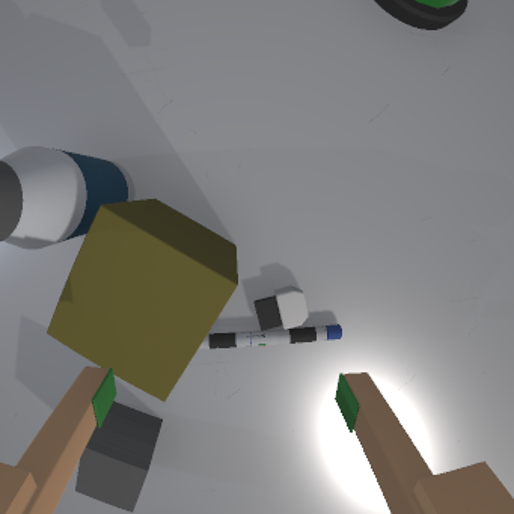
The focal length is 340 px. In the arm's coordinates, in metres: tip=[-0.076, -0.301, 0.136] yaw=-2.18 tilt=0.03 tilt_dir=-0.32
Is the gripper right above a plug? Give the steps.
Plug: at (282, 309)
Spot straight below the gripper: (229, 294)
Gap right in the picture: about 0.035 m
Gap up in the picture: about -0.006 m
Picture right, in the arm's axes = (cos(yaw), sin(yaw)) = (cos(-2.18), sin(-2.18)) = (-0.572, -0.820)
Picture up, in the arm's axes = (-sin(yaw), cos(yaw)) = (0.820, -0.572)
Move = gap right * picture right + gap up * picture up = 0.035 * (-0.572, -0.820) + (-0.006) * (0.820, -0.572) = (-0.025, -0.025) m
Target = tip + move = (-0.076, -0.301) + (-0.025, -0.025) = (-0.101, -0.326) m
Distance to move = sqrt((-0.025)^2 + (-0.025)^2) = 0.035 m
Lined up (within 0.02 m)? 0.035 >= 0.02, so no
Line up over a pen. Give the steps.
Pen: at (272, 336)
Spot straight below the gripper: (229, 294)
Gap right in the picture: about 0.030 m
Gap up in the picture: about -0.027 m
Picture right, in the arm's axes = (cos(yaw), sin(yaw)) = (cos(-2.18), sin(-2.18)) = (-0.572, -0.820)
Picture up, in the arm's axes = (-sin(yaw), cos(yaw)) = (0.820, -0.572)
Move = gap right * picture right + gap up * picture up = 0.030 * (-0.572, -0.820) + (-0.027) * (0.820, -0.572) = (-0.039, -0.009) m
Target = tip + move = (-0.076, -0.301) + (-0.039, -0.009) = (-0.115, -0.310) m
Distance to move = sqrt((-0.039)^2 + (-0.009)^2) = 0.040 m
Already lined up (within 0.02 m)? 0.040 >= 0.02, so no
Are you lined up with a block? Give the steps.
Block: at (145, 293)
Spot straight below the gripper: (229, 294)
Gap right in the picture: about -0.031 m
Gap up in the picture: about 0.028 m
Picture right, in the arm's axes = (cos(yaw), sin(yaw)) = (cos(-2.18), sin(-2.18)) = (-0.572, -0.820)
Picture up, in the arm's axes = (-sin(yaw), cos(yaw)) = (0.820, -0.572)
Move = gap right * picture right + gap up * picture up = -0.031 * (-0.572, -0.820) + 0.028 * (0.820, -0.572) = (0.041, 0.009) m
Target = tip + move = (-0.076, -0.301) + (0.041, 0.009) = (-0.035, -0.292) m
Distance to move = sqrt(0.041^2 + 0.009^2) = 0.042 m
Lined up (within 0.02 m)? 0.042 >= 0.02, so no
